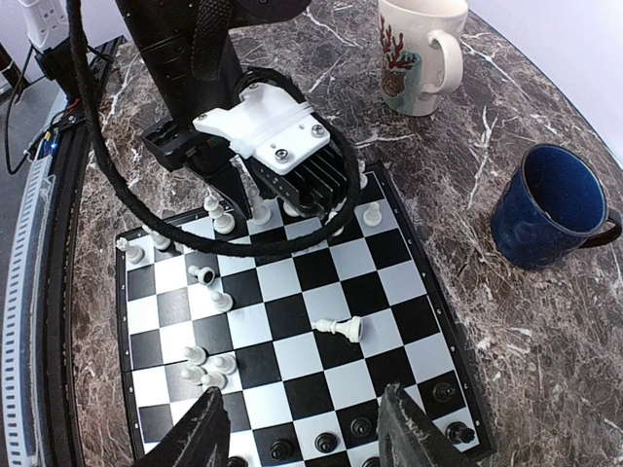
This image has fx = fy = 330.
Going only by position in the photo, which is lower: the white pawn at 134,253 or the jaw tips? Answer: The jaw tips.
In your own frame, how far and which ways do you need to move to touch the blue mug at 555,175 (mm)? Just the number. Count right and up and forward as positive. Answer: (229, 32, 179)
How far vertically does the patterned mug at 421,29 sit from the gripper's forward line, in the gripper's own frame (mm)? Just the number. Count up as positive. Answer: 148
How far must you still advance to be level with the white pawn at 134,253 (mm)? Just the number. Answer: 189
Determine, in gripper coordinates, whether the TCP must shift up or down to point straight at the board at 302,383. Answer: down
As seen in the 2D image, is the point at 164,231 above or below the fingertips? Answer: Above.
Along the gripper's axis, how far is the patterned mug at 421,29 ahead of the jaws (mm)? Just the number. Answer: 250
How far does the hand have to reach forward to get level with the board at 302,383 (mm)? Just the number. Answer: 98
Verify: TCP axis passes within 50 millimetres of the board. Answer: No.
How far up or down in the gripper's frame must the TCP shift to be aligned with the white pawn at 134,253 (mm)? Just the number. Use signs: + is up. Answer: -53
